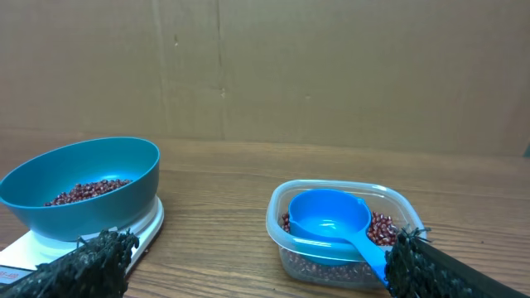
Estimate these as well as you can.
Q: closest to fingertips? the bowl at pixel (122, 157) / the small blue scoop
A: The small blue scoop.
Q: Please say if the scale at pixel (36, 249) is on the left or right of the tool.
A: Left.
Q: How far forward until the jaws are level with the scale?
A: 15.7 cm.
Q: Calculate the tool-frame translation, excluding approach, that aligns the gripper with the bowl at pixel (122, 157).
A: 21.3 cm to the left, 10.9 cm down.
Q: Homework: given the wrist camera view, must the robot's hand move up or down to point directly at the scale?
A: Down.
